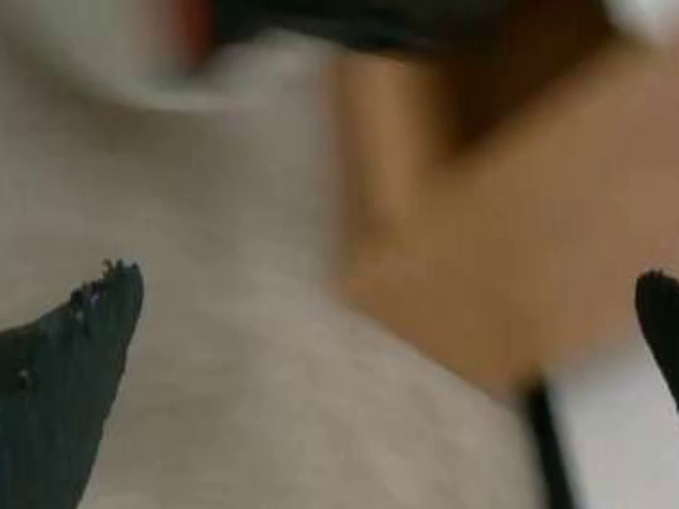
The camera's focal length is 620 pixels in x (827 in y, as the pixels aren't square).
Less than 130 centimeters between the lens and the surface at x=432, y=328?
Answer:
yes
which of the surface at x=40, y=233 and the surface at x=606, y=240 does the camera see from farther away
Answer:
the surface at x=606, y=240
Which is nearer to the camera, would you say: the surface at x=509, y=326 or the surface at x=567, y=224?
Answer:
the surface at x=567, y=224
